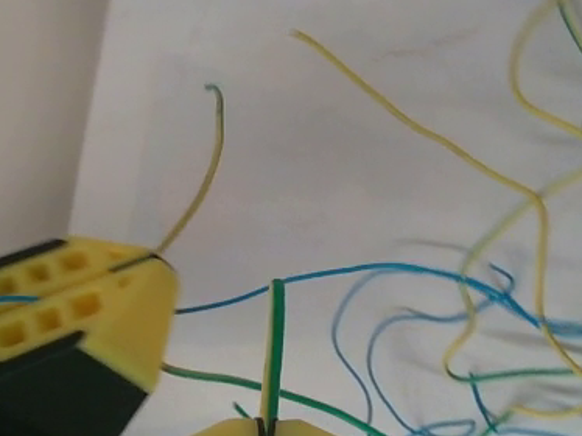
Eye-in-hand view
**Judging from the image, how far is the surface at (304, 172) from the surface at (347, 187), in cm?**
4.2 cm

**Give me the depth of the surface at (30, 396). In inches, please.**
6.9 in

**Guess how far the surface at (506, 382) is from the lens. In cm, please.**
30.0 cm

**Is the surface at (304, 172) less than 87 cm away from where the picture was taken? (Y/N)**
Y

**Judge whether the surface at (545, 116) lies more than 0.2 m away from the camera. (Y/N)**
Y

